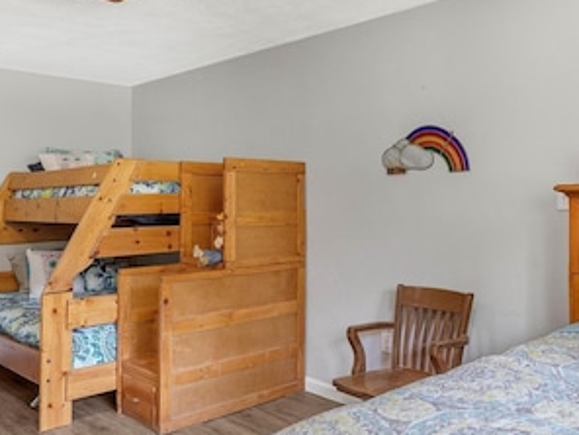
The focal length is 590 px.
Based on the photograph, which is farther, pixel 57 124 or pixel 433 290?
pixel 57 124

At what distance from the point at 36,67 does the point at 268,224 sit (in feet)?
8.88

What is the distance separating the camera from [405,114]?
3.43 metres

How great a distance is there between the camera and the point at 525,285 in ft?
9.40

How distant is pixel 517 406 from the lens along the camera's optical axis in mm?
1421

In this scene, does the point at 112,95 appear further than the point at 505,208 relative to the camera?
Yes

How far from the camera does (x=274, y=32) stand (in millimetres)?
3939

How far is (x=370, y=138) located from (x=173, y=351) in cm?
174

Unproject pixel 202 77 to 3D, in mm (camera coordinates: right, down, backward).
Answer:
(-724, -1202, -5020)

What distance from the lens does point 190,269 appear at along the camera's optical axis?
381cm

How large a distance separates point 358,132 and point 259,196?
2.56 feet

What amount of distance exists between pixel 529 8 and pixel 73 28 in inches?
113

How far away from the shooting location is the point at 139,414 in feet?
12.4

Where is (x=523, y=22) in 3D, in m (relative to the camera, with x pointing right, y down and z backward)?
(1.19, -0.99, -2.81)

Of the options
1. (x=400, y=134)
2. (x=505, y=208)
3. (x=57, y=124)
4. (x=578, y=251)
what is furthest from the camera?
(x=57, y=124)

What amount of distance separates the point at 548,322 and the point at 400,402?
5.30 feet

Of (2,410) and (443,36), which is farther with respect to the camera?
(2,410)

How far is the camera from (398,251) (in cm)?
352

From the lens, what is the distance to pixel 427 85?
3288 millimetres

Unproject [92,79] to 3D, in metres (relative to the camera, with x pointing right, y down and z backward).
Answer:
(-1.82, -1.31, -5.65)

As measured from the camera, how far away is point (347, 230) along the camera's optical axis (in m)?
3.85

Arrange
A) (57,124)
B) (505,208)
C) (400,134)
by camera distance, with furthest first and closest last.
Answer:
(57,124) → (400,134) → (505,208)

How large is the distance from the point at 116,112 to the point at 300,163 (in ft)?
8.55
